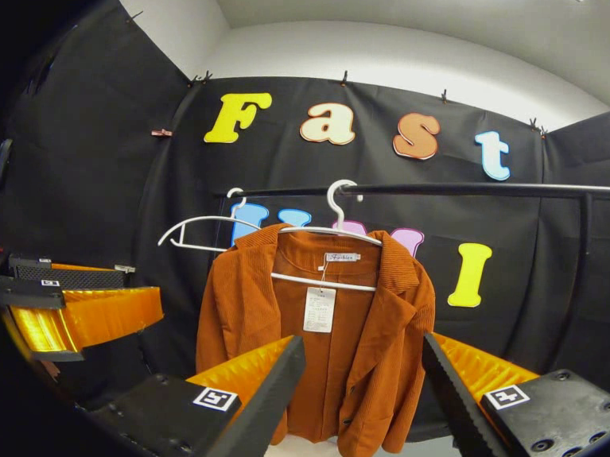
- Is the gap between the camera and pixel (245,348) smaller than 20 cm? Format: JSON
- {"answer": false}
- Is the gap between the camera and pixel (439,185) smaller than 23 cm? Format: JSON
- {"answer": false}
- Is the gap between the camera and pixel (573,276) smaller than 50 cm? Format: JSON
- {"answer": false}
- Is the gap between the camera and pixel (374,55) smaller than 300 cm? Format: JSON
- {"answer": true}
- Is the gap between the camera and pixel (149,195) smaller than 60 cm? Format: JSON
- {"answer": false}
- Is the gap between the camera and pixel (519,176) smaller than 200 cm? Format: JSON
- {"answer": true}
